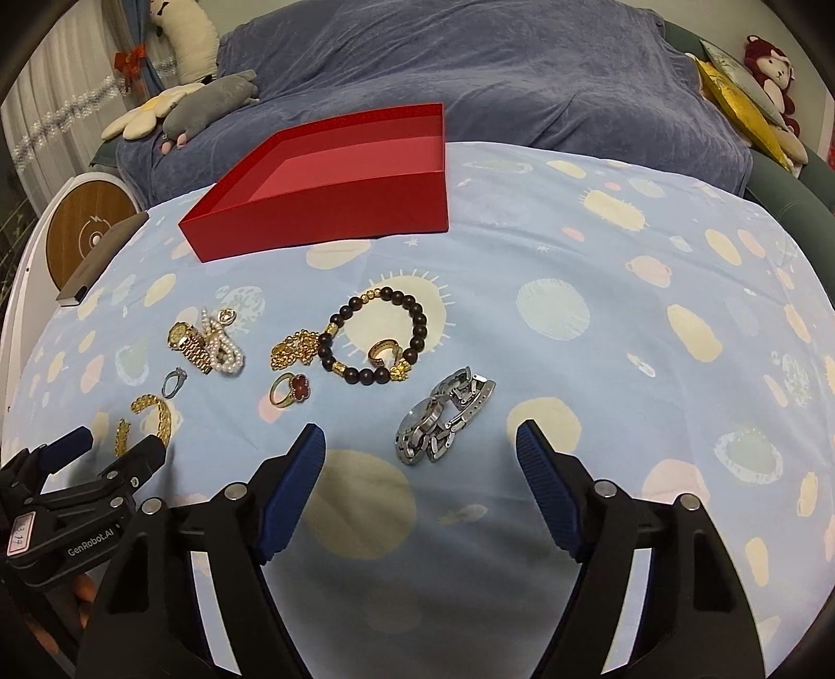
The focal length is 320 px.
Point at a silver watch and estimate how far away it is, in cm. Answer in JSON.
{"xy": [444, 418], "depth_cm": 14.5}
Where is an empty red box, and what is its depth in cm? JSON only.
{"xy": [334, 204], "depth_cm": 21.2}
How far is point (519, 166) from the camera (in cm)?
29.4
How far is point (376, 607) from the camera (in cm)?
9.5
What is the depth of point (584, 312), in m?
0.174
